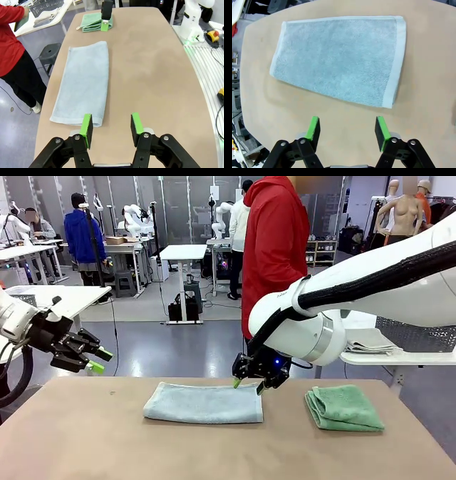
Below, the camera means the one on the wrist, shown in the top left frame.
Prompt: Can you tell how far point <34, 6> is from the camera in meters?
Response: 0.862 m

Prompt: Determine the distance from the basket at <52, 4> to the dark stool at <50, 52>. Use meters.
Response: 0.571 m

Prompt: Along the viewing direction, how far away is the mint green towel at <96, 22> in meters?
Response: 0.626 m

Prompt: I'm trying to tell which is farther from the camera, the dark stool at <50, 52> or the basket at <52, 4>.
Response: the dark stool

